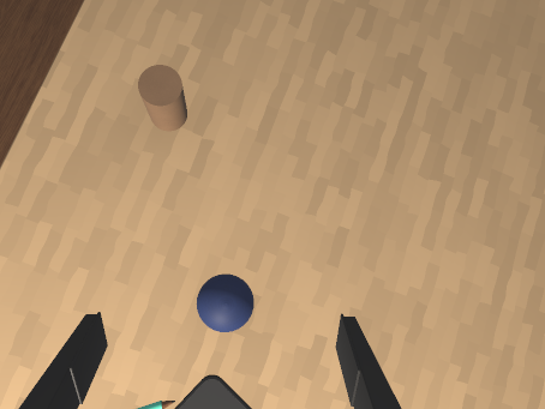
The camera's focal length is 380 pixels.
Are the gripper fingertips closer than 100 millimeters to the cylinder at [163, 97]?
No.
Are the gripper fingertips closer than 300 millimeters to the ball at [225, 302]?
Yes.
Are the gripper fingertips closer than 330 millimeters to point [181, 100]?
Yes.
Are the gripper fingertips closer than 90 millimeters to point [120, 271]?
No.
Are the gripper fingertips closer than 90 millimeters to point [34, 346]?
No.
